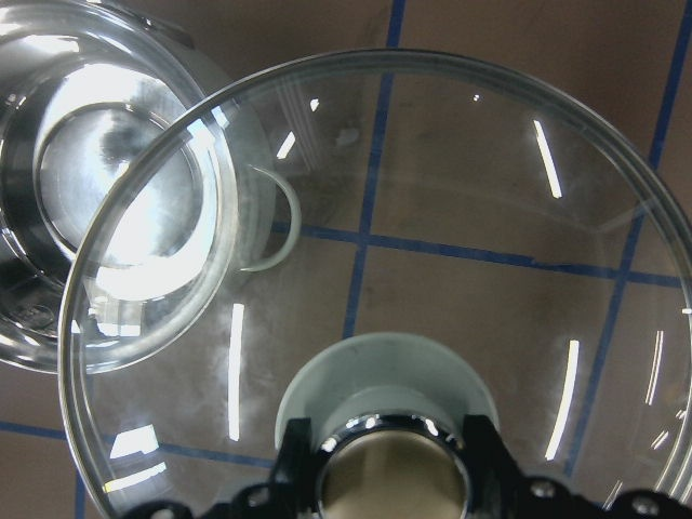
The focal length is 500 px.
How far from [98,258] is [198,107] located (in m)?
0.071

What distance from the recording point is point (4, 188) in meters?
0.396

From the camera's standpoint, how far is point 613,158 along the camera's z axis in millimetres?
194

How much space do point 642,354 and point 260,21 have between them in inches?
17.53

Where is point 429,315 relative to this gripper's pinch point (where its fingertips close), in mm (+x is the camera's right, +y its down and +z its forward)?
(61, -5, 308)

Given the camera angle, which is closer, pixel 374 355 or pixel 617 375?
pixel 374 355

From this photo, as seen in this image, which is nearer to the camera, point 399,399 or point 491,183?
point 399,399

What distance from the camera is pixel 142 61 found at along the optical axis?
0.306 m

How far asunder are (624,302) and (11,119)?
1.747 feet

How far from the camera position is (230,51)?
1.373ft

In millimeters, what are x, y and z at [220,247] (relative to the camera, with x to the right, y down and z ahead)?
(-86, -6, 326)

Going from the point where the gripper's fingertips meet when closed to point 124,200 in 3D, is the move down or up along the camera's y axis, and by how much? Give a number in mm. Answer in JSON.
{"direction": "up", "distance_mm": 81}

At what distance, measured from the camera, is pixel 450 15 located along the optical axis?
0.410 metres

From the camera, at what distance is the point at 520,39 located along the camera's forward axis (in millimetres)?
413

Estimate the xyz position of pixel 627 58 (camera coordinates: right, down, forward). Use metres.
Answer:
(0.229, -0.164, 0.414)

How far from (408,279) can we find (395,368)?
0.309 meters

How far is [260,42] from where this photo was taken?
417 millimetres

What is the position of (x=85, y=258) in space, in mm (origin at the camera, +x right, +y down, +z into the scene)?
(-103, 1, 192)

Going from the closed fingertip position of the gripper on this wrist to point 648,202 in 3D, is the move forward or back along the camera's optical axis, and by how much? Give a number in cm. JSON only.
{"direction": "forward", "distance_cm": 3.2}

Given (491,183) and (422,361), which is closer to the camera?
(422,361)

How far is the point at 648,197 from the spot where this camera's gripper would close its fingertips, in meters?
0.135

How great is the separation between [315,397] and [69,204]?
0.355 metres

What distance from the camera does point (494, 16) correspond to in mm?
409

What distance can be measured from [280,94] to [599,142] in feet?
0.415

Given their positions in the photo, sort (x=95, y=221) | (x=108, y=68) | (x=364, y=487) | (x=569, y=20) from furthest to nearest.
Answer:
(x=569, y=20)
(x=108, y=68)
(x=95, y=221)
(x=364, y=487)

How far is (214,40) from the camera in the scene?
41.7 cm

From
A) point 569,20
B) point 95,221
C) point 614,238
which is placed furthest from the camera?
point 614,238
